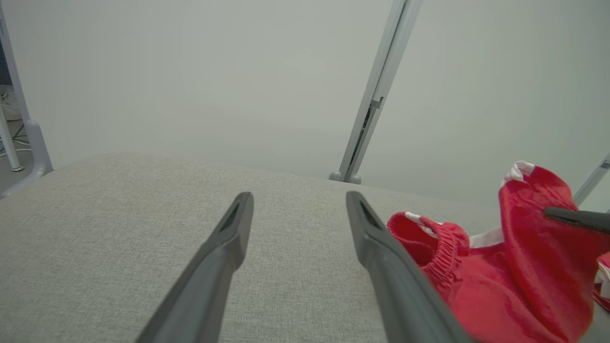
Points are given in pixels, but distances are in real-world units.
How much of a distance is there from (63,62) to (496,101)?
1367 millimetres

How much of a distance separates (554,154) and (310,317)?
1.25m

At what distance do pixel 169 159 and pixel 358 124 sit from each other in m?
0.57

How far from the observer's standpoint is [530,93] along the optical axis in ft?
2.51

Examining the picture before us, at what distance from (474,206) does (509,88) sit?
55.8 cm

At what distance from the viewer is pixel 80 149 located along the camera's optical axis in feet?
2.50

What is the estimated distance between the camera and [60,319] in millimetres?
156

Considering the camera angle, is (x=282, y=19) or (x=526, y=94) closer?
(x=282, y=19)

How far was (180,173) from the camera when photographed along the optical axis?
36.7cm

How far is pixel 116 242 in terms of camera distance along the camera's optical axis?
0.22 meters

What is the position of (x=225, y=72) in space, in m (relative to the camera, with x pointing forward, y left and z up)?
(0.685, 0.235, 0.323)

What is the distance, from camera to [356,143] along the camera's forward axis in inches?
31.59

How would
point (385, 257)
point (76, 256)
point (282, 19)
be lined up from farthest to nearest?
1. point (282, 19)
2. point (76, 256)
3. point (385, 257)

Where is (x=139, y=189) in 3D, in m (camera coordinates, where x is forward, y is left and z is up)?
(0.305, 0.220, -0.011)

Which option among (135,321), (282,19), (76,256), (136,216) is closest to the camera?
(135,321)

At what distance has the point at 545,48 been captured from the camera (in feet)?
2.28

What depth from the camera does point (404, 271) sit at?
65mm

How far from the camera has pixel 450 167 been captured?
87.3 cm

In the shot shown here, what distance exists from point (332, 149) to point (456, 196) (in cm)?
55.5

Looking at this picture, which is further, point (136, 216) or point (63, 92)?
point (63, 92)

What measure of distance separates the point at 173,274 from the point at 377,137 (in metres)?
0.74

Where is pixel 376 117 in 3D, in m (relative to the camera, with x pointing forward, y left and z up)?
(0.757, -0.233, 0.210)
